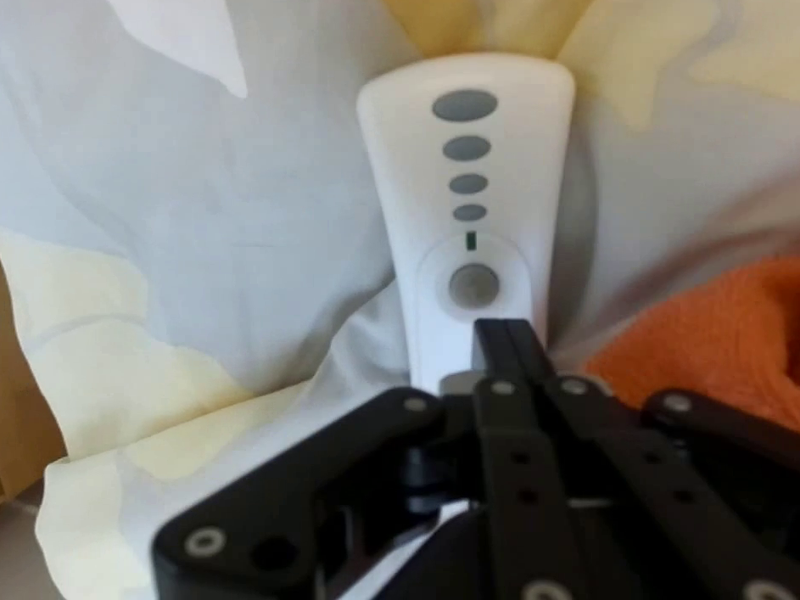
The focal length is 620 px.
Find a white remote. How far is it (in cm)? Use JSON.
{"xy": [467, 113], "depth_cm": 16.1}
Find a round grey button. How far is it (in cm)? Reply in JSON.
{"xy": [473, 283], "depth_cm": 18.0}
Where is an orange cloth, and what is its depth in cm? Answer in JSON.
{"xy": [791, 339], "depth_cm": 14.5}
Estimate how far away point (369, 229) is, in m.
0.210
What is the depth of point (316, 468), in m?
0.101
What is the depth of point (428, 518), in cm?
12.2
